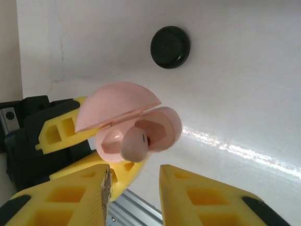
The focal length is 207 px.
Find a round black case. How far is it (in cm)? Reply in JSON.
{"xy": [170, 46], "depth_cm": 23.4}
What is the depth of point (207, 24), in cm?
22.0
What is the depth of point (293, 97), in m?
0.18
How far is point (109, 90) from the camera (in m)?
0.09
